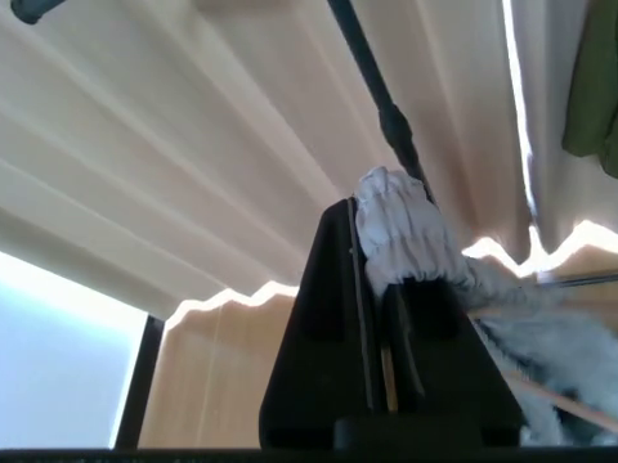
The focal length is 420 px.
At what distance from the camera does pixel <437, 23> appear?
approx. 63 cm
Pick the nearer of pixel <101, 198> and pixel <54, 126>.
pixel <54, 126>
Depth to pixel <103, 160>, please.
approx. 90 cm
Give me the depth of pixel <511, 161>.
approx. 88 cm
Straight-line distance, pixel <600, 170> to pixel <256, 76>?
approx. 72 cm
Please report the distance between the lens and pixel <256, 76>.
approx. 75 cm
